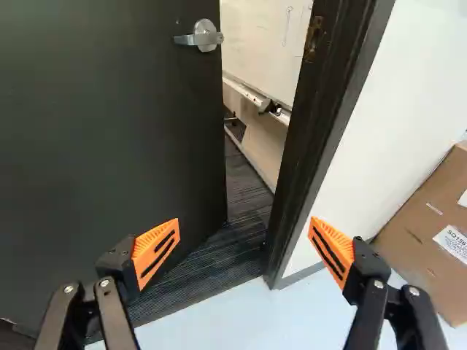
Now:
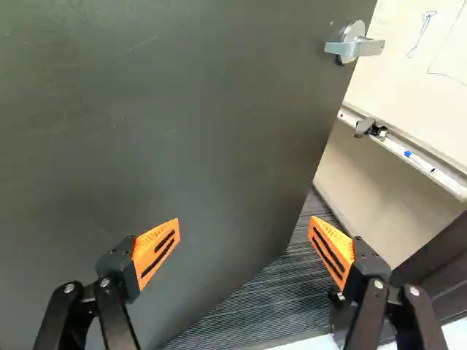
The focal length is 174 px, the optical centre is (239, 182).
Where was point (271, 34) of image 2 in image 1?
[121, 31]
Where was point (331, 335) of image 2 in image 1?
[260, 277]
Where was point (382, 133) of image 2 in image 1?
[278, 109]
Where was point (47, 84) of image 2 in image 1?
out of view
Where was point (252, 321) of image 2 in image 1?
[197, 280]
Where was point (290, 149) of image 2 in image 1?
[182, 121]
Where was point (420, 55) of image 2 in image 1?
[288, 44]
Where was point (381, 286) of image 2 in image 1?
on the gripper
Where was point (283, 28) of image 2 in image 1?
[130, 26]
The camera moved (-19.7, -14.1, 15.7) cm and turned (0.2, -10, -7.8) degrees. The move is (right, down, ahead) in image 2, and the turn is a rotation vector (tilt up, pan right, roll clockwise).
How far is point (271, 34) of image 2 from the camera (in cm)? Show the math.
Match in image 1: (121, 31)
Lens distortion: small
Without the rotation = (121, 31) rotated by (-0.2, 10, 7.8) degrees = (180, 33)
Shift in x = 180 - 271 = -91 px
Pixels from centre = 180 - 239 = -59 px
Depth = (focal length * move right - pixels from centre * move ahead) / shift = (174 * (-19.7) - (-59) * 15.7) / (-91) = (-3427.8 - (-926.3)) / (-91) = -2501.5 / (-91) = 27.5 cm
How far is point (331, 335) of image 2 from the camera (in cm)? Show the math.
Match in image 1: (260, 277)
Lens distortion: too large to triangulate
Depth ~ 75.2 cm
